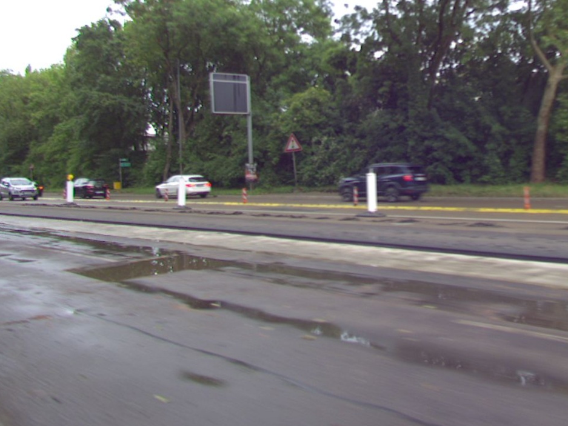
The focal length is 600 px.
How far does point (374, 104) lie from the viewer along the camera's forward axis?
37.2 m

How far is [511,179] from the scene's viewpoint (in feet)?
87.3

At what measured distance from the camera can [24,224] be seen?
79.8 feet

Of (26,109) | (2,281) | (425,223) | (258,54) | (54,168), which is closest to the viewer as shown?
(2,281)

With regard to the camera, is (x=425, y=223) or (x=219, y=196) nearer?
(x=425, y=223)

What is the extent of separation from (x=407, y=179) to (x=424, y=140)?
5851 mm

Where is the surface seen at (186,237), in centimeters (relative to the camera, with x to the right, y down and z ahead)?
(-239, 58, 1596)

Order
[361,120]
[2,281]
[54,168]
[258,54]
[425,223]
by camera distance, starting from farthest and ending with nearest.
[54,168]
[258,54]
[361,120]
[425,223]
[2,281]

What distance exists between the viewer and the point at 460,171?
28.7m

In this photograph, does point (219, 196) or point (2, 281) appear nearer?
point (2, 281)

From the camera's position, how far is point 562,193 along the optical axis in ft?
75.0

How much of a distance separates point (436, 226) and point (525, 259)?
5.30 meters

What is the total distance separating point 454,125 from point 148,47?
2415 centimetres

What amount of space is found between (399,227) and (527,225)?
3.03 meters

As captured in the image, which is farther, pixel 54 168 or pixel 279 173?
pixel 54 168

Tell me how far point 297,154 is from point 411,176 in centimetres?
1493

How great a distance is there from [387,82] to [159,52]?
23.1 metres

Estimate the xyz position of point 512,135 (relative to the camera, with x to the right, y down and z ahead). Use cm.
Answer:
(1077, -354, 2719)

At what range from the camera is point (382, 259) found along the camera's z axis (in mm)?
10590

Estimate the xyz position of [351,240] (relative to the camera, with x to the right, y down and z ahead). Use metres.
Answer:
(1.41, 0.55, 12.49)

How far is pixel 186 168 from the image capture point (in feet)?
152

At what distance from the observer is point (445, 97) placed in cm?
3313

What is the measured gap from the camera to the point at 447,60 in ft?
105
